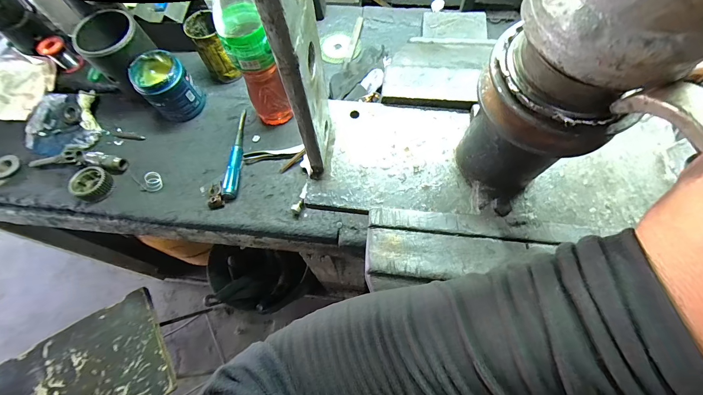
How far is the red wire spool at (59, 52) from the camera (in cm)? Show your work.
Opposite edges: (41, 40), (82, 67)
Real size ≈ 10.8 cm
Size in the image = sqrt((82 - 41)^2 + (67 - 40)^2) = 49 px
Focal length ≈ 300 px
Distance from the camera = focal length * real size / size in the image = 300 * 10.8 / 49 = 66.1 cm
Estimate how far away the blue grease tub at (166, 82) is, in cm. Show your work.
Opposite edges: (138, 55), (198, 115)
Real size ≈ 16.5 cm
Size in the image = sqrt((198 - 138)^2 + (115 - 55)^2) = 85 px
Distance from the camera = focal length * real size / size in the image = 300 * 16.5 / 85 = 58.2 cm
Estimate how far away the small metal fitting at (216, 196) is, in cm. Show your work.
Opposite edges: (216, 183), (216, 209)
Real size ≈ 4.7 cm
Size in the image = 209 - 183 = 26 px
Distance from the camera = focal length * real size / size in the image = 300 * 4.7 / 26 = 54.2 cm
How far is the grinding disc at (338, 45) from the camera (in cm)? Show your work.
Opposite edges: (321, 49), (361, 50)
Real size ≈ 9.1 cm
Size in the image = sqrt((361 - 321)^2 + (50 - 49)^2) = 40 px
Distance from the camera = focal length * real size / size in the image = 300 * 9.1 / 40 = 68.2 cm
